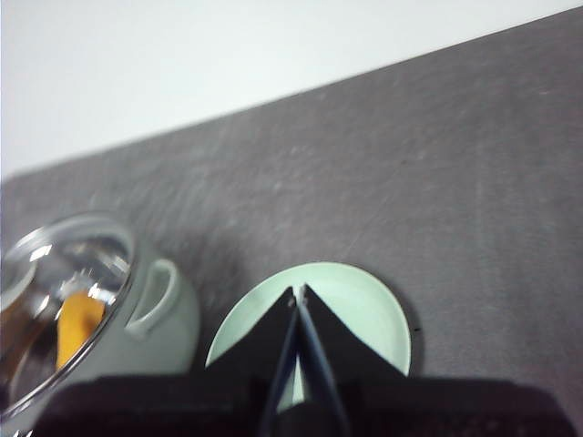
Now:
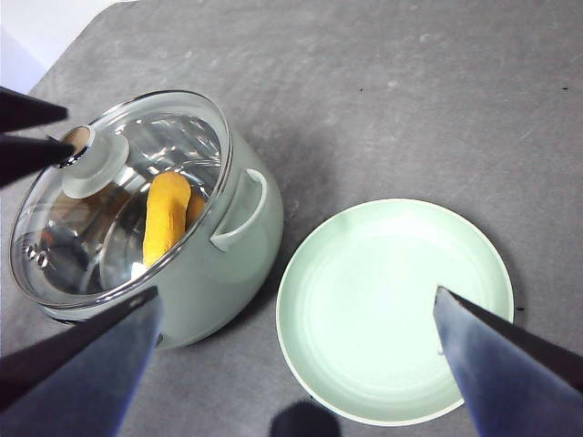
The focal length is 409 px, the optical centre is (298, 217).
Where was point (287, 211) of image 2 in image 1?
[204, 306]
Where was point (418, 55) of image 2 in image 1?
[293, 162]
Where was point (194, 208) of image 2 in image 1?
hidden
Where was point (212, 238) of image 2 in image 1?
[125, 329]
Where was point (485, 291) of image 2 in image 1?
[384, 321]
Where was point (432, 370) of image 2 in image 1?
hidden
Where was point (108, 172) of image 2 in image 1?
[16, 292]
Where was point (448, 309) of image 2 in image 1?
moved
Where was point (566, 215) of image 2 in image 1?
[429, 247]
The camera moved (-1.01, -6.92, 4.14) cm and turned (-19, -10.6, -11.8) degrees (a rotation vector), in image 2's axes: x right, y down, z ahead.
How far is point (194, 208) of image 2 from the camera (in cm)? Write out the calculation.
In image 1: hidden, so can't triangulate
Estimated depth ≈ 45.2 cm
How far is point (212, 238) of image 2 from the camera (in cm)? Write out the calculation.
In image 1: (125, 329)
Lens distortion: small
Corrected for the turn = (125, 329) rotated by (19, 10.6, 11.8) degrees = (207, 162)
Parallax in y = 162 - 238 = -76 px
Pixels from centre = 162 - 217 = -55 px
Depth = (focal length * move down - pixels from centre * move ahead) / parallax = (409 * (-6.92) - (-55) * 4.14) / (-76) = (-2830.28 - (-227.7)) / (-76) = -2602.58 / (-76) = 34.2 cm
